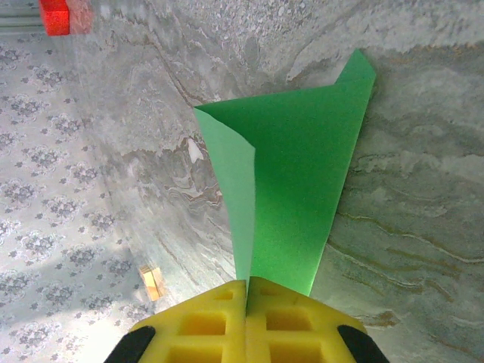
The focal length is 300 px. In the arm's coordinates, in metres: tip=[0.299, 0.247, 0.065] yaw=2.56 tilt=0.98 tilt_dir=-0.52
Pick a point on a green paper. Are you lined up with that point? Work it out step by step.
Green paper: at (281, 189)
Spot straight below the gripper: (347, 236)
Error right in the image ≈ -0.013 m
Error up in the image ≈ 0.024 m
Image right, in the arm's axes = (cos(yaw), sin(yaw)) = (cos(2.56), sin(2.56)) = (-0.836, 0.549)
Image up, in the arm's axes = (-sin(yaw), cos(yaw)) = (-0.549, -0.836)
Move = error right × image right + error up × image up = -0.013 × (-0.836, 0.549) + 0.024 × (-0.549, -0.836) = (-0.002, -0.027) m
Goal = tip + move = (0.299, 0.247) + (-0.002, -0.027) = (0.297, 0.220) m
Length of the move = √((-0.002)² + (-0.027)²) = 0.027 m
Lined up (within 0.02 m)? 0.027 ≥ 0.02, so no
